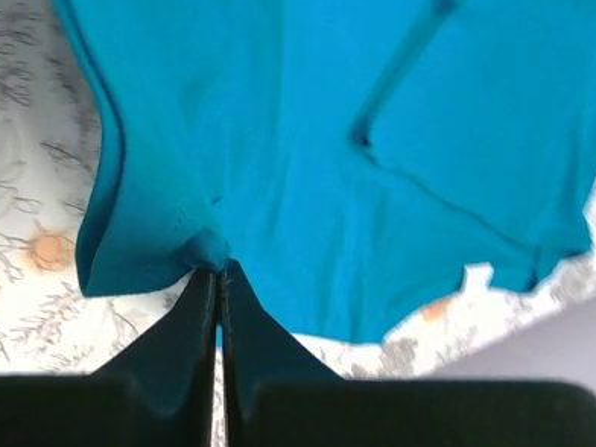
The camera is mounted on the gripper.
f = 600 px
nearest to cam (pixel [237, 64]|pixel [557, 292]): Pixel [237, 64]
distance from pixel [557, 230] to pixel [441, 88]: 7 inches
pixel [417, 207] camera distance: 14 inches
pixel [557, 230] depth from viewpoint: 17 inches
